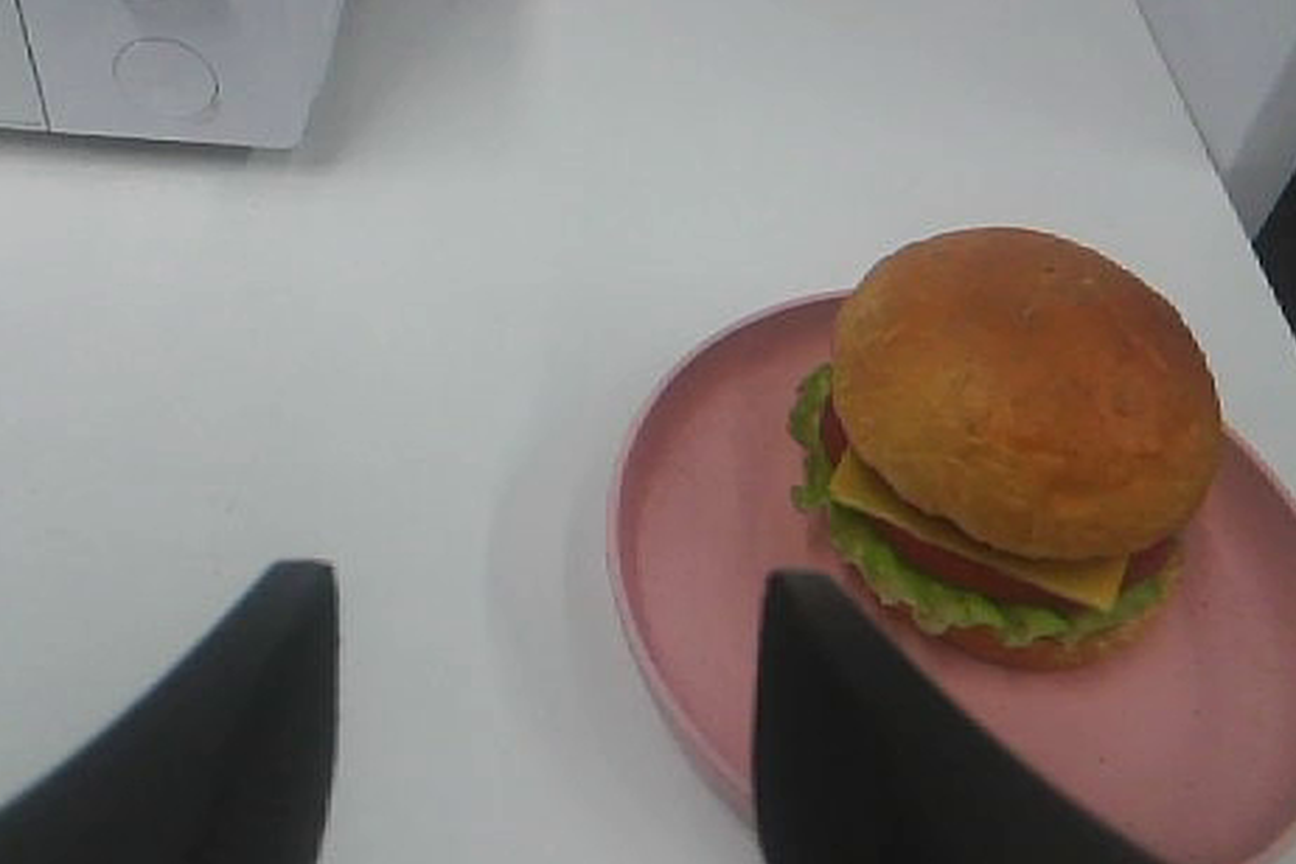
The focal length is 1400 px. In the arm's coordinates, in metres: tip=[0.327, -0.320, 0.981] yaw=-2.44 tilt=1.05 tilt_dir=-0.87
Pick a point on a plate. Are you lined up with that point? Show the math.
Plate: pixel (1235, 775)
Spot straight below the gripper: below the picture
Error right in the picture ≈ 0.176 m
Error up in the picture ≈ 0.091 m
Picture right, in the arm's axes = (cos(yaw), sin(yaw)) = (cos(-2.44), sin(-2.44)) = (-0.764, -0.645)
Picture up, in the arm's axes = (-sin(yaw), cos(yaw)) = (0.645, -0.764)
Move = error right × picture right + error up × picture up = 0.176 × (-0.764, -0.645) + 0.091 × (0.645, -0.764) = (-0.076, -0.183) m
New position = tip + move = (0.327, -0.320) + (-0.076, -0.183) = (0.251, -0.503) m
Length of the move = √((-0.076)² + (-0.183)²) = 0.198 m
Lined up (within 0.02 m)? 0.198 ≥ 0.02, so no
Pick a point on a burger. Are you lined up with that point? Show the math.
Burger: pixel (1025, 439)
Spot straight below the gripper: below the picture
Error right in the picture ≈ 0.116 m
Error up in the picture ≈ 0.148 m
Picture right, in the arm's axes = (cos(yaw), sin(yaw)) = (cos(-2.44), sin(-2.44)) = (-0.764, -0.645)
Picture up, in the arm's axes = (-sin(yaw), cos(yaw)) = (0.645, -0.764)
Move = error right × picture right + error up × picture up = 0.116 × (-0.764, -0.645) + 0.148 × (0.645, -0.764) = (0.007, -0.188) m
New position = tip + move = (0.327, -0.320) + (0.007, -0.188) = (0.334, -0.508) m
Length of the move = √(0.007² + (-0.188)²) = 0.188 m
Lined up (within 0.02 m)? 0.188 ≥ 0.02, so no
